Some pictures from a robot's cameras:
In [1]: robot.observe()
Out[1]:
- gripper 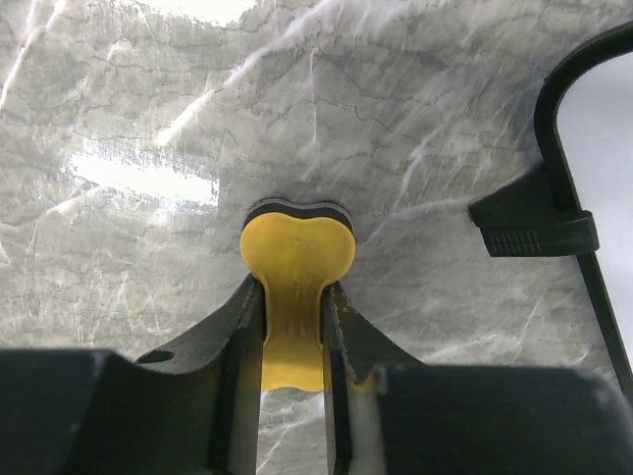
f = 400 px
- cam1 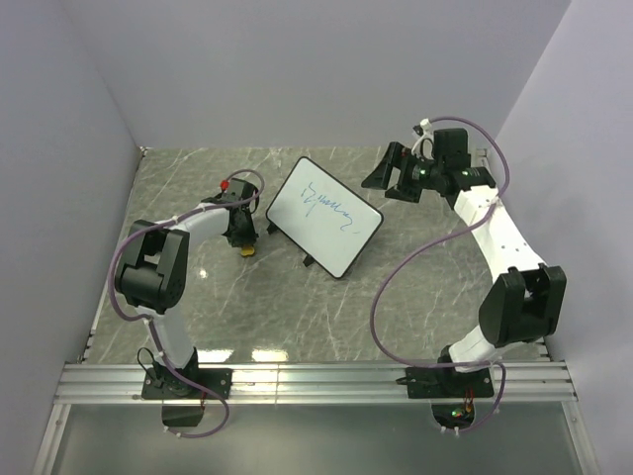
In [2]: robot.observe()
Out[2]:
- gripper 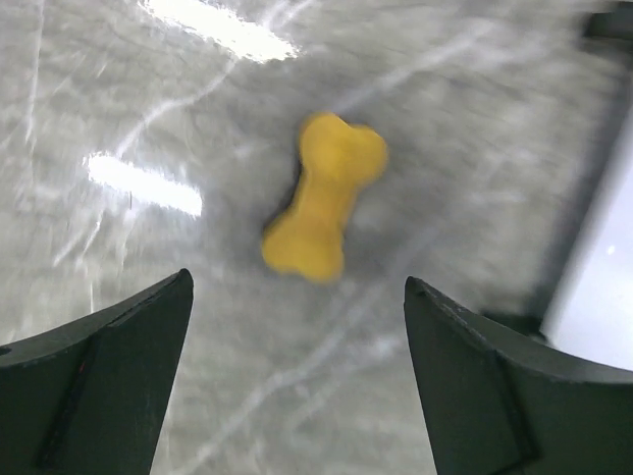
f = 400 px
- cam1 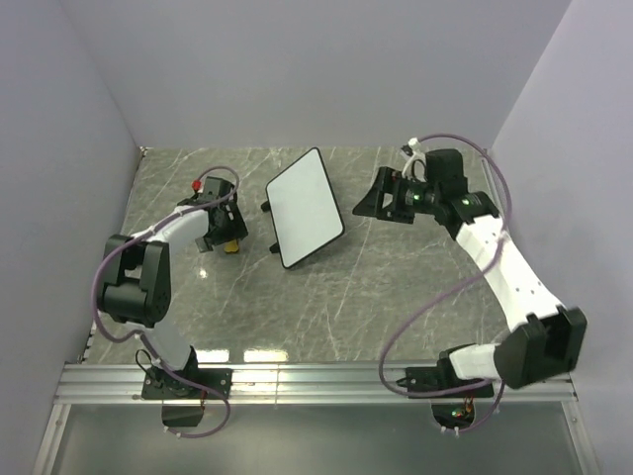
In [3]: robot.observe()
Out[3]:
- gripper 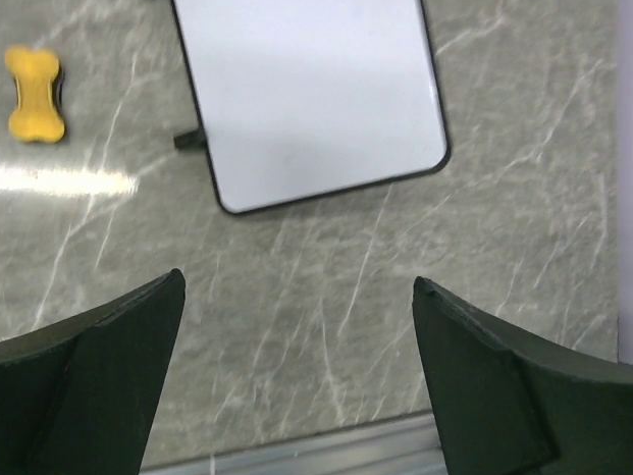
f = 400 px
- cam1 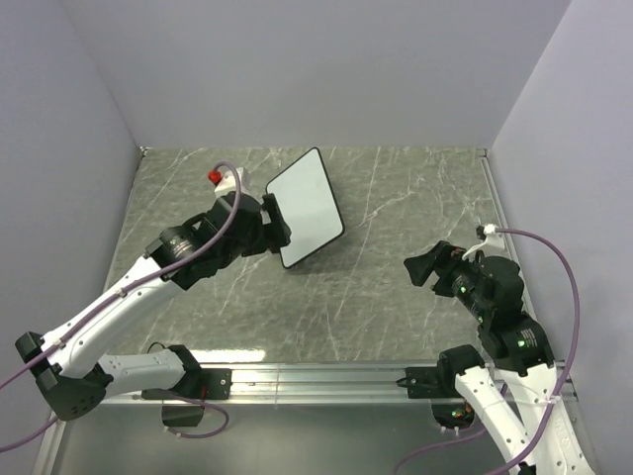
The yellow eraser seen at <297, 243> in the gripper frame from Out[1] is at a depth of 12.5 centimeters.
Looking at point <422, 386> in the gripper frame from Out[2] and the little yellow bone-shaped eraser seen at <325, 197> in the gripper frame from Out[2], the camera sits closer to point <422, 386> in the gripper frame from Out[2].
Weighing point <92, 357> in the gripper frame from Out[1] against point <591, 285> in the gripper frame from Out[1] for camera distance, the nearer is point <92, 357> in the gripper frame from Out[1].
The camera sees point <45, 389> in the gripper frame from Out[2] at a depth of 6.7 centimeters.
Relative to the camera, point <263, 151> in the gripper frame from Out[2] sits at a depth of 18.2 centimeters.
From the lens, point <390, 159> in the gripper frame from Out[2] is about 18.9 centimeters away.
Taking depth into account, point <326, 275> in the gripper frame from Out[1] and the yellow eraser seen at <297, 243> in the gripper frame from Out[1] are 1.4 centimeters apart.
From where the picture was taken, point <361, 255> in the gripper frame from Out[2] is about 20.5 centimeters away.
